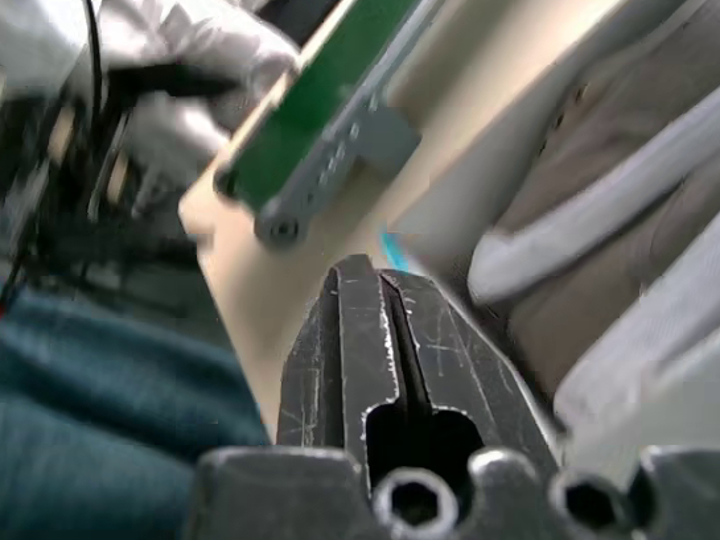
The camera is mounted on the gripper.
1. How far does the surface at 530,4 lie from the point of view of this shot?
Approx. 37.7cm
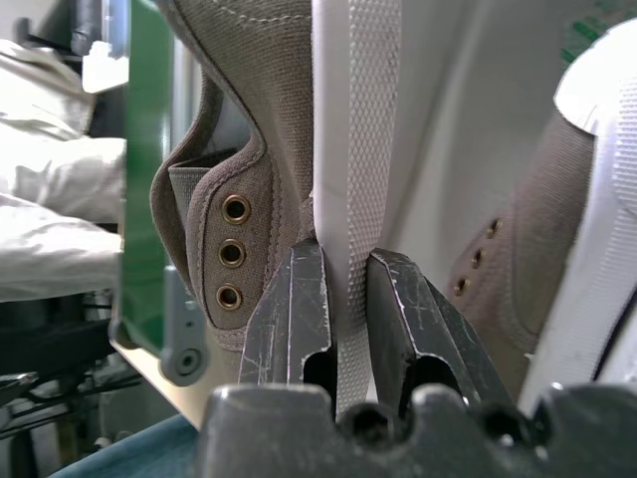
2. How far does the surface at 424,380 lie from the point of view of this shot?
Approx. 6.5cm
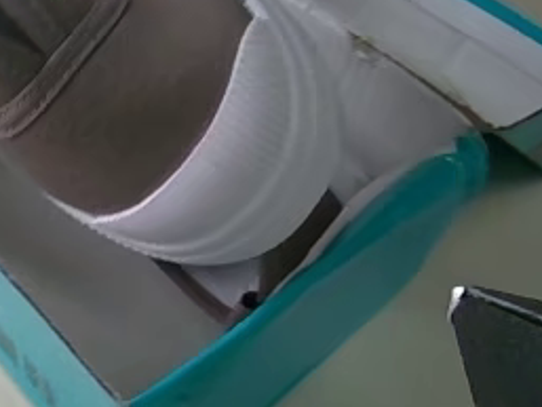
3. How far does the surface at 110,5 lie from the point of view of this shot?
Approx. 18.5cm
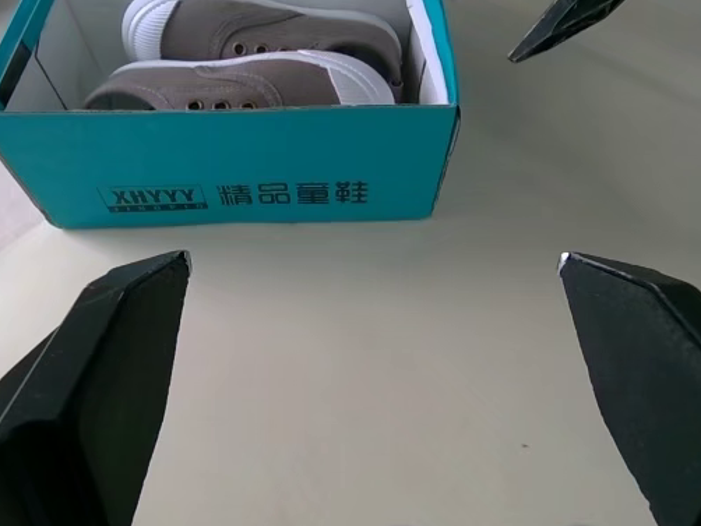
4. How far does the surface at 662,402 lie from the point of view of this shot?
Approx. 7.5cm
